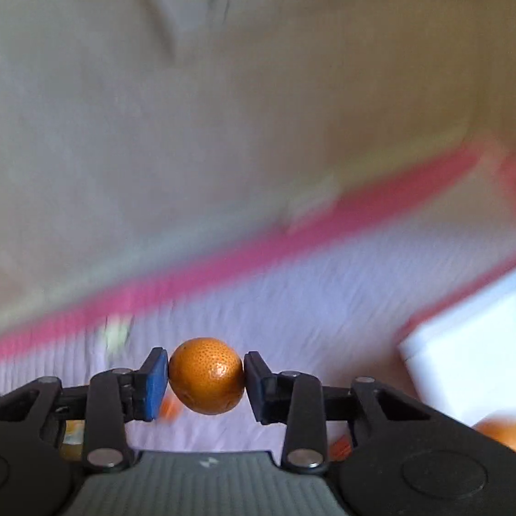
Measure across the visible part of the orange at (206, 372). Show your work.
Real size ≈ 2.9 cm
Opposite edges: (206, 337), (206, 414)
Size in the image = 414 - 337 = 77 px
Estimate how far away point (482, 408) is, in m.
0.181
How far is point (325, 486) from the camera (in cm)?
4.6
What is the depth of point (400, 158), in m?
0.336
